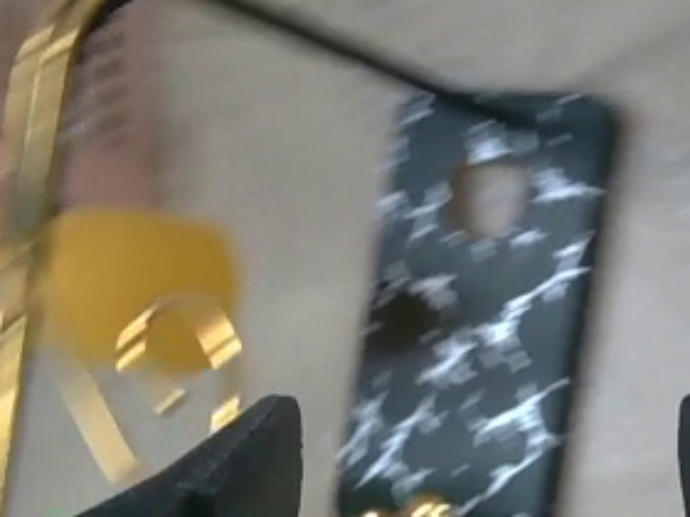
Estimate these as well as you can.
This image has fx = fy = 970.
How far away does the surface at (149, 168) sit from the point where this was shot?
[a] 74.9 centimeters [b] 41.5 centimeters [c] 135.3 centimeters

a

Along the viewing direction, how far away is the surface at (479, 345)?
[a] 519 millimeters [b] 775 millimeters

a

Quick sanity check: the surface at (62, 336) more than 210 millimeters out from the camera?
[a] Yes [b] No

a

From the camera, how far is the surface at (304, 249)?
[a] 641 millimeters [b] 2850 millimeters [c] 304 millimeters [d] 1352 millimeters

a

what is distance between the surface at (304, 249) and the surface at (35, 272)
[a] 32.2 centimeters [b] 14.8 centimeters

a

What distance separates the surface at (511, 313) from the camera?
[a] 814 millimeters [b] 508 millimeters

b

